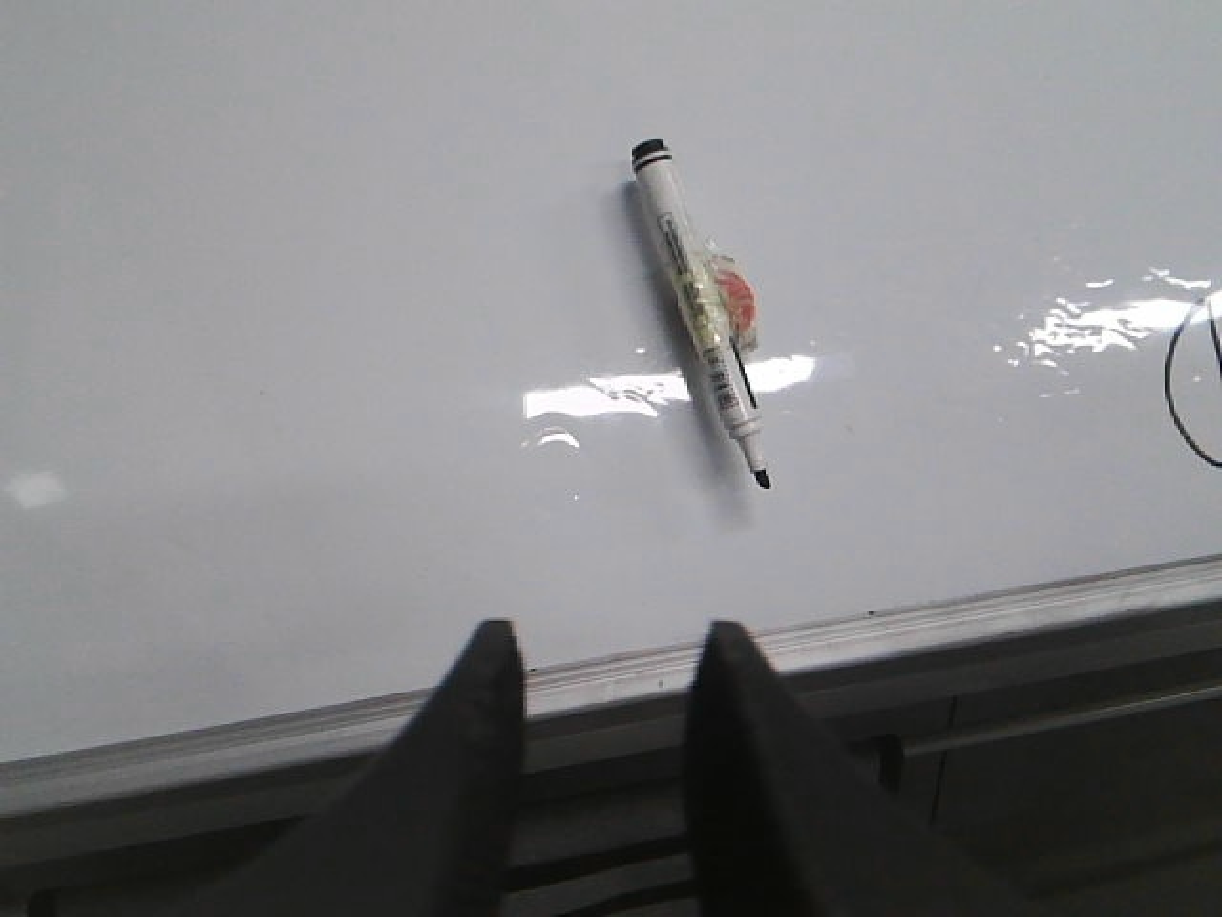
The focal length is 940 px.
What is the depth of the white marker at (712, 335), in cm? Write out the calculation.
Physical size: about 13.7 cm
Opposite edges: (645, 142), (766, 488)
Size in pixels = sqrt((766 - 645)^2 + (488 - 142)^2) = 367 px
Distance from the camera = focal length * physical size / size in pixels = 940 * 13.7 / 367 = 35.1 cm
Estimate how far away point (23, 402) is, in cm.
33.7
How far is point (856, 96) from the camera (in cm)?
38.8
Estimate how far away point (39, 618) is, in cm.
33.5
